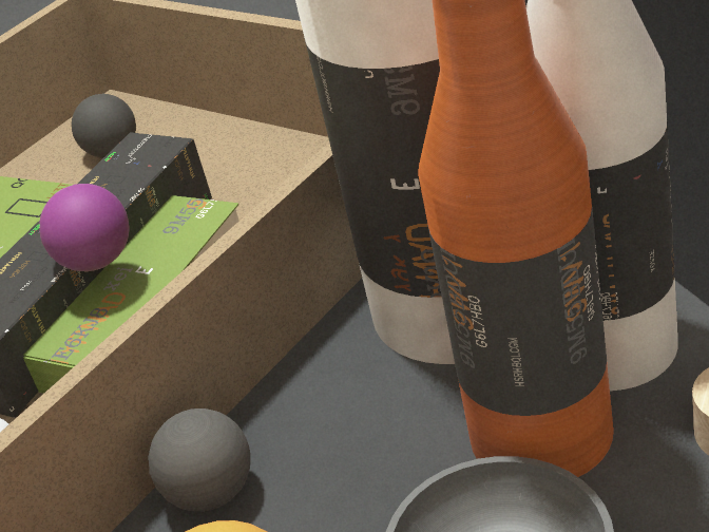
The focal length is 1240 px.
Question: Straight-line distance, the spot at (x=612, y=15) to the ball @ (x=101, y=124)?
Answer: 39.3cm

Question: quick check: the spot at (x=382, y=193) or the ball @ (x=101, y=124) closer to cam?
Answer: the spot at (x=382, y=193)

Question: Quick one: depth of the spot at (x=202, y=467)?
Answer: 49.9cm

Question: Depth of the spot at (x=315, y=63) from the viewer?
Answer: 50.4cm

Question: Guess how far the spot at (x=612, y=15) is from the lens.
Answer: 44.6cm

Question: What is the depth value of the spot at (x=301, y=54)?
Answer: 71.7cm

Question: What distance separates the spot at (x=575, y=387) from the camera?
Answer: 47.4cm

